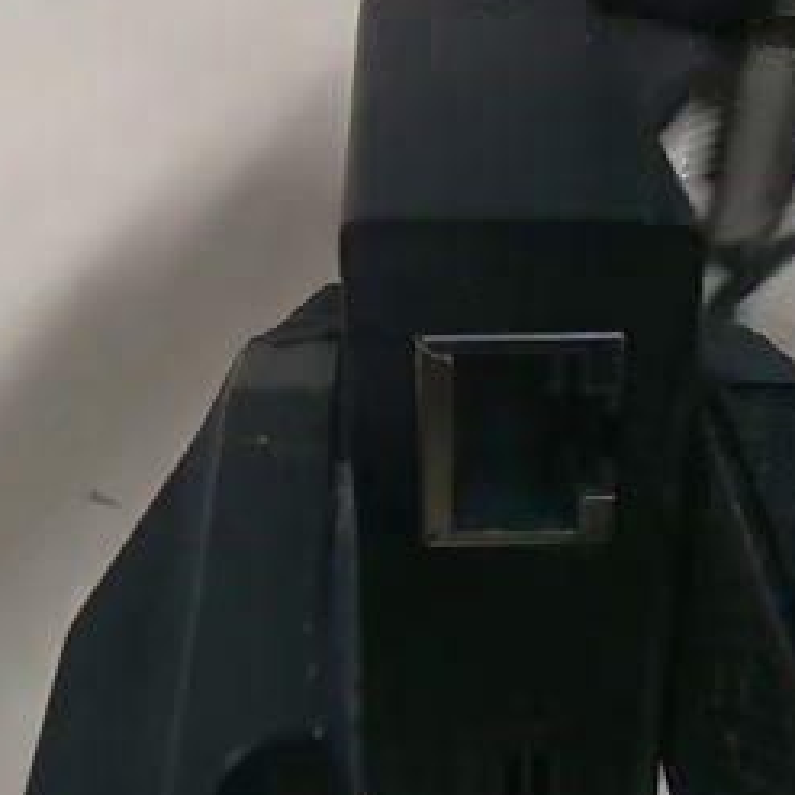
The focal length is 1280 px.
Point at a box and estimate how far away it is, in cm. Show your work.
Pixel: (506, 416)
Opposite edges: (352, 466), (680, 466)
Apparent span = 680 - 352 = 328 px
Physical span ≈ 1.9 cm
Depth = focal length × physical span / apparent span = 1280 × 1.9 / 328 = 7.4 cm
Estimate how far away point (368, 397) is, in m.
0.07
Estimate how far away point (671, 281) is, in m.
0.07
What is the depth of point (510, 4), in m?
0.10
